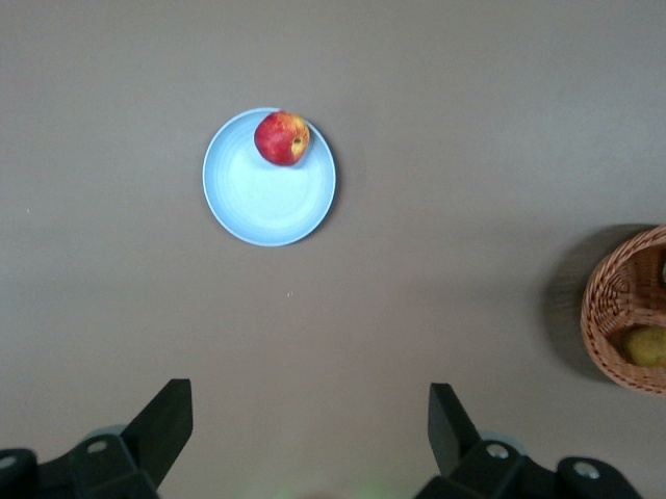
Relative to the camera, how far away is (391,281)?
62.6 centimetres

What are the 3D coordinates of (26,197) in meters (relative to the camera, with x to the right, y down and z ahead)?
(-0.507, -0.093, 0.655)

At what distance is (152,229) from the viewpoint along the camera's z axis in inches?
25.41

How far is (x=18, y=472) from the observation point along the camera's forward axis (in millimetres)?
94

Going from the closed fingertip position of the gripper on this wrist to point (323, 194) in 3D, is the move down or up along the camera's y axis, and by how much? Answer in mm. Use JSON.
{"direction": "up", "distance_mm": 150}

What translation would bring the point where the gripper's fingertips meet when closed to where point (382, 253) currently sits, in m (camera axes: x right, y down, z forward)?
(0.081, -0.064, 0.455)

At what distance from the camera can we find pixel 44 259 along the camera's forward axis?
671 mm

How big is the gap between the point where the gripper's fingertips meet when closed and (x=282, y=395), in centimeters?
54.6

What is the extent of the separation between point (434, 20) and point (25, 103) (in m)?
0.64

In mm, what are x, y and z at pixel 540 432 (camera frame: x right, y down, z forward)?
(330, 290, 646)

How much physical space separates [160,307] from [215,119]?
1.045ft

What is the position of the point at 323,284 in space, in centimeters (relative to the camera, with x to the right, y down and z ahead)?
(-2.1, 4.8, 63.6)

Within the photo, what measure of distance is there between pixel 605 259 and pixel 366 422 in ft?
1.47

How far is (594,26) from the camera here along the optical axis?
54.2 cm

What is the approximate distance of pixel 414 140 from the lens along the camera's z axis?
23.13 inches

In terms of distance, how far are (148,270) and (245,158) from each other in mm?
247

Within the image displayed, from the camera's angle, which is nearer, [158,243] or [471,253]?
[471,253]

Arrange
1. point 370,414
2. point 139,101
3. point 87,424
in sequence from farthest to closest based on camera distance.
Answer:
point 87,424 > point 370,414 > point 139,101

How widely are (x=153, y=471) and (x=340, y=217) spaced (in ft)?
1.68

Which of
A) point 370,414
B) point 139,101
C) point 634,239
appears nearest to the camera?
point 634,239

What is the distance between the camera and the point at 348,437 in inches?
26.69

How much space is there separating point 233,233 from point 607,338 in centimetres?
57.6

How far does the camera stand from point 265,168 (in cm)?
60.8

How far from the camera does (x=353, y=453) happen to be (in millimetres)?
682

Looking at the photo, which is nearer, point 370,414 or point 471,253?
point 471,253

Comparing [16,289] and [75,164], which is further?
[16,289]

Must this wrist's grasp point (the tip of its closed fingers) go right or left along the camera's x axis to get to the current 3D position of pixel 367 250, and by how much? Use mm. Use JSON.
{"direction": "right", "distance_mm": 59}
